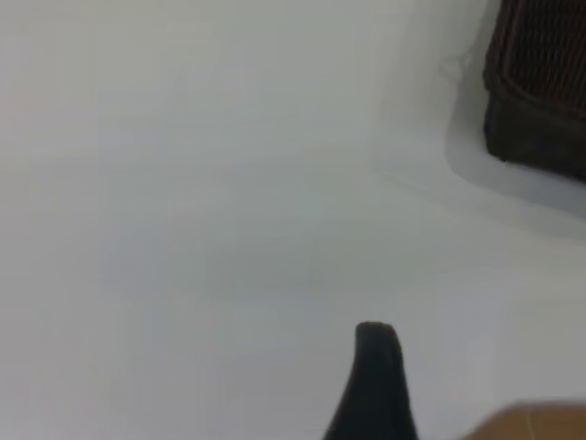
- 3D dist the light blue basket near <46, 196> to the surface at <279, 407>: Not in frame.
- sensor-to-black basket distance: 560 mm.
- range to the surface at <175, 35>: 659 mm.
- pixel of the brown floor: Not in this picture.
